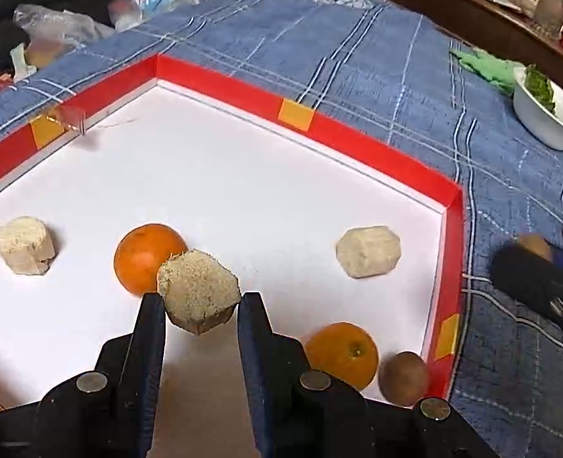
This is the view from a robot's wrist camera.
Q1. Estimate depth: the spot at (353,367). Answer in a sentence.
A1. The spot at (353,367) appears at a camera distance of 6.0 inches.

Q2. what is distance of the red-rimmed white tray located at (452,237) to the camera
Answer in a sentence.
A2. The estimated depth of the red-rimmed white tray located at (452,237) from the camera is 9.5 inches.

Q3. which one closer to camera, the spot at (198,268) or the spot at (69,69)? Answer in a sentence.
A3. Of the spot at (198,268) and the spot at (69,69), nearest the camera position is the spot at (198,268).

Q4. the spot at (253,347) further than 8 inches from cam
A4. no

Q5. As seen in the photo, which lies farther from the camera: the spot at (488,216) or the spot at (121,272)? Answer in a sentence.
A5. Measured from the camera, the farther of the spot at (488,216) and the spot at (121,272) is the spot at (488,216).

Q6. Depth to the spot at (205,77), please. Answer in a sentence.
A6. Looking through the camera, the spot at (205,77) is about 11.2 inches away.

